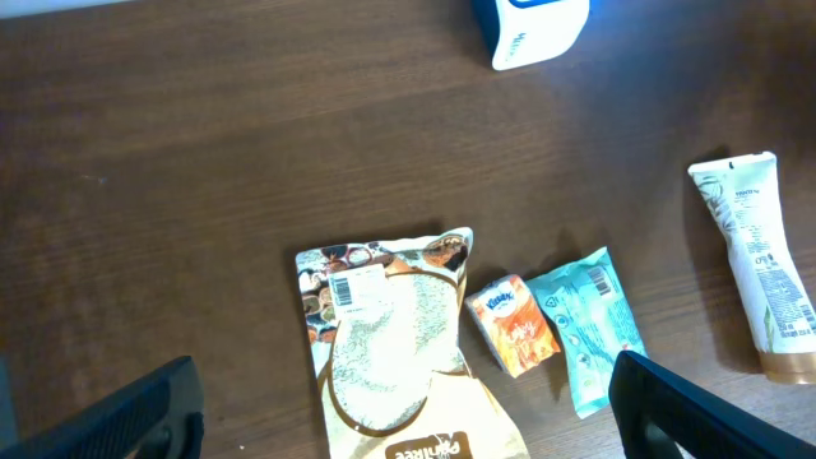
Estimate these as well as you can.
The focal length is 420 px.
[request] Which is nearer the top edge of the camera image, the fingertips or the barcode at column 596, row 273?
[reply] The barcode at column 596, row 273.
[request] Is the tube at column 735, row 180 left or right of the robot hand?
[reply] Right.
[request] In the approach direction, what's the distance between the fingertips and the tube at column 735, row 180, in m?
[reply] About 0.309 m.
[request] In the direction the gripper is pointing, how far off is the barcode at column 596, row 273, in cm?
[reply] About 23.8 cm.
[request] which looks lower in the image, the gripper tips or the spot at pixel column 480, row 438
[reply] The spot at pixel column 480, row 438.
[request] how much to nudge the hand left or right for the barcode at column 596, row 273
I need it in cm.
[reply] 16.4 cm right.
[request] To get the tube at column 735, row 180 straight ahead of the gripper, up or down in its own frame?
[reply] Down.
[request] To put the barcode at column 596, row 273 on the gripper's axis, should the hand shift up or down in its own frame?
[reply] Down.
